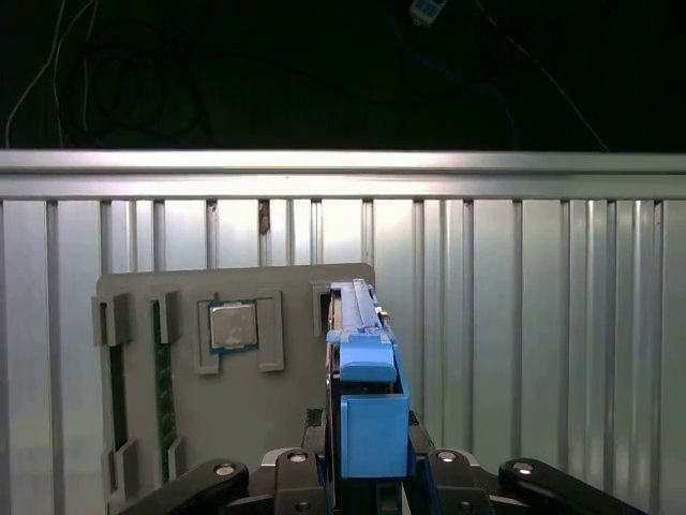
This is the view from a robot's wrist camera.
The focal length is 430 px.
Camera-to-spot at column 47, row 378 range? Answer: around 314 mm
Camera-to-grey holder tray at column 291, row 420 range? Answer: around 317 mm
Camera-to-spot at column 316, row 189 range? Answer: around 323 mm
